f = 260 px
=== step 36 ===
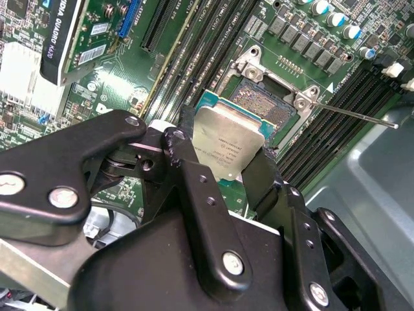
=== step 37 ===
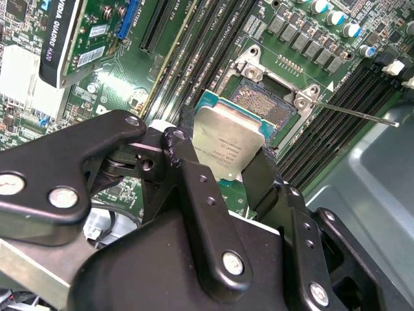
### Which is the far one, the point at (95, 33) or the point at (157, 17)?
The point at (157, 17)

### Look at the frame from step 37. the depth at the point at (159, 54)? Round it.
18 centimetres

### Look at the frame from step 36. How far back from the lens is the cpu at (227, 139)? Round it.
15 centimetres

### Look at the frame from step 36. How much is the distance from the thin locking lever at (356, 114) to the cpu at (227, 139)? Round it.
12 centimetres

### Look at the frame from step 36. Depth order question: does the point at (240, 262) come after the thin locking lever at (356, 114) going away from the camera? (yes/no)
No

